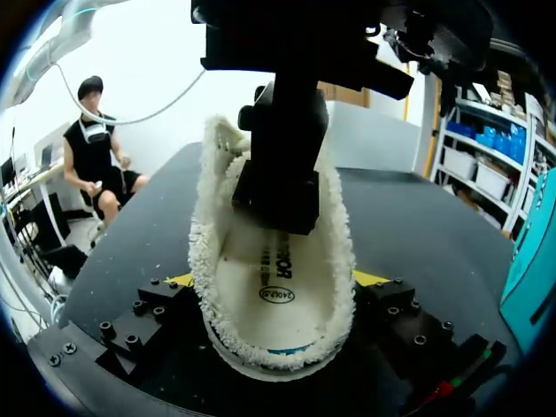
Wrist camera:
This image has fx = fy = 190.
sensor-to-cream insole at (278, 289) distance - 3.3 inches
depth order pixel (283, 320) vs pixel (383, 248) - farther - Pixel (383, 248)
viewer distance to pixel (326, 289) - 3.0 inches
